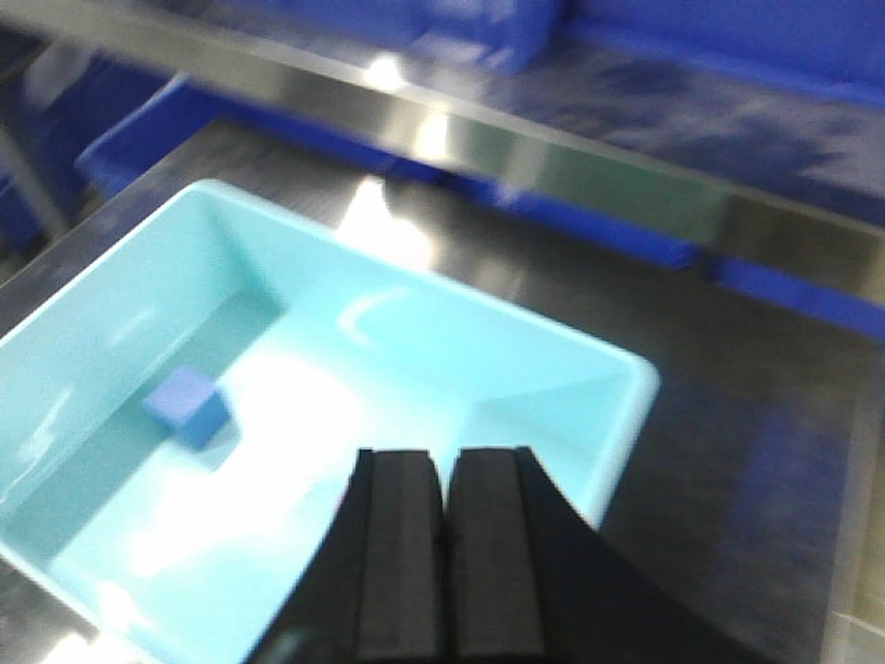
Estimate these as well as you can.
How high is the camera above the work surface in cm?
The camera is at 40 centimetres.
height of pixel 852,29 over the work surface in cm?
It's 14 centimetres up.
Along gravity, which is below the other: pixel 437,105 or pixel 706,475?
It's pixel 706,475.
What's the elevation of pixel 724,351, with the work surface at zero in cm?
It's 0 centimetres up.
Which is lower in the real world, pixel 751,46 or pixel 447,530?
Pixel 751,46 is lower.
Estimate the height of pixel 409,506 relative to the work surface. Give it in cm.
It's 30 centimetres up.
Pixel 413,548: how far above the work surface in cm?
It's 31 centimetres up.
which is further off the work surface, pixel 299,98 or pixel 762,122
It's pixel 762,122.
